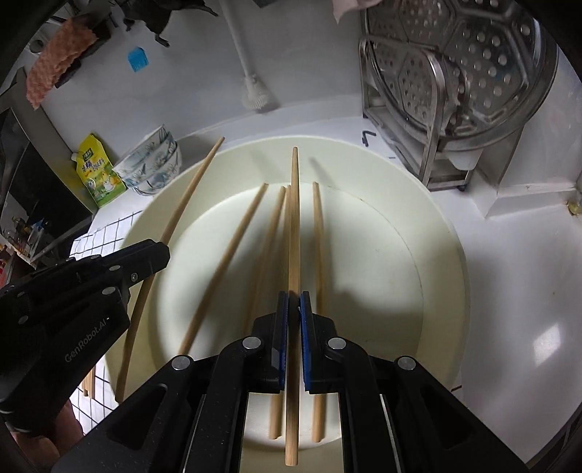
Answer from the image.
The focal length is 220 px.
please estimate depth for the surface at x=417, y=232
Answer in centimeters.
~15.8 centimeters.
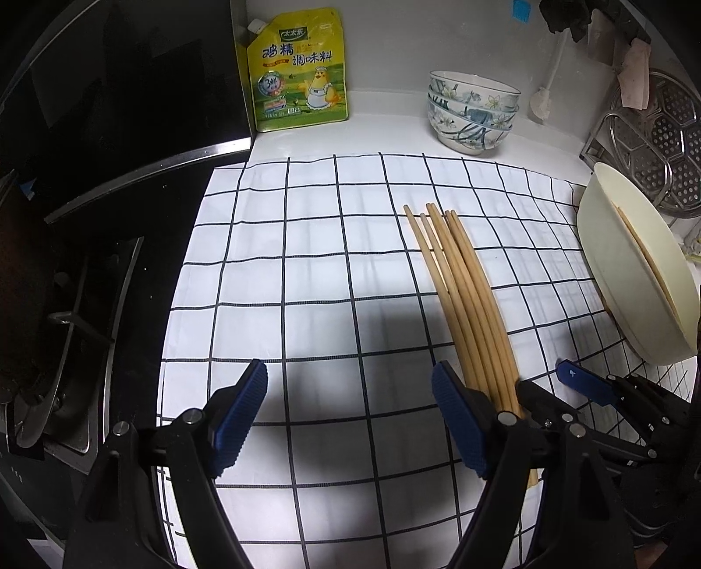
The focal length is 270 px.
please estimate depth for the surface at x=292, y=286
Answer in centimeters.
~18.5 centimeters.
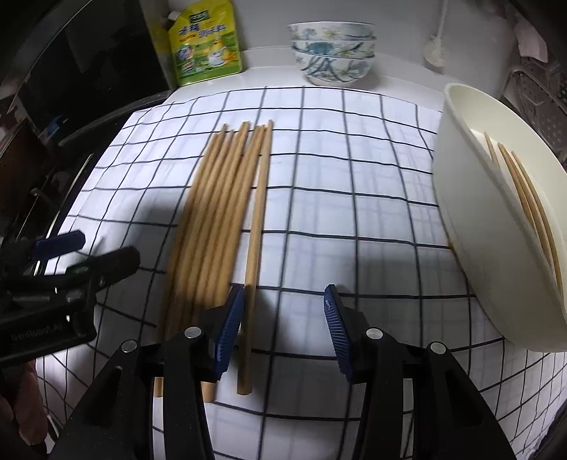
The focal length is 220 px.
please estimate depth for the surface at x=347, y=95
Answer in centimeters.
~21.8 centimeters.
